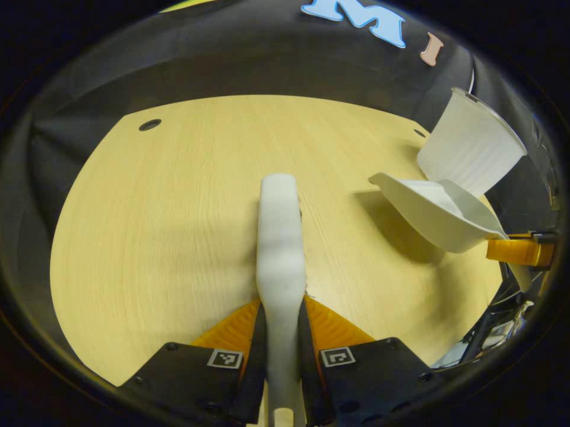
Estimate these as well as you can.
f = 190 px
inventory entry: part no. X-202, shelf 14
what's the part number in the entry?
the part number is X-202.
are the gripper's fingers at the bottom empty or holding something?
holding something
Distance from camera to the small white broom at pixel (280, 237): does it exceed 0.3 metres? (Y/N)
N
Work out how far the wooden desktop at pixel (166, 225) is from the small white broom at pixel (280, 237). [metres] Answer in a sentence.
My estimate is 0.150 metres.
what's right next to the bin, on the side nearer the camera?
a white dustpan
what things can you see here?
table, bin, dustpan, white-handled tool, grippers, wall letters
Guess how far the wooden desktop at pixel (166, 225) is from the lens. [metres] Tell me briefly.
Approximately 0.194 metres.
